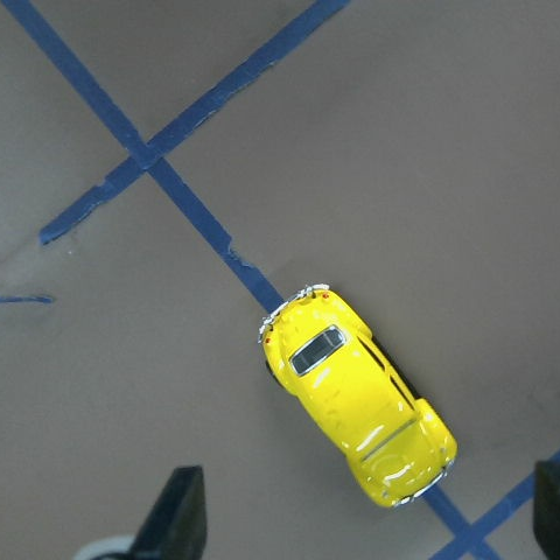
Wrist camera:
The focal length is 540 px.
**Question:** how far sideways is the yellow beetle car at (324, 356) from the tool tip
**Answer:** 1.3 cm left.

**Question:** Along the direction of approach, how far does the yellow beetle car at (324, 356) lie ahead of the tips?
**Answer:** About 7.5 cm.

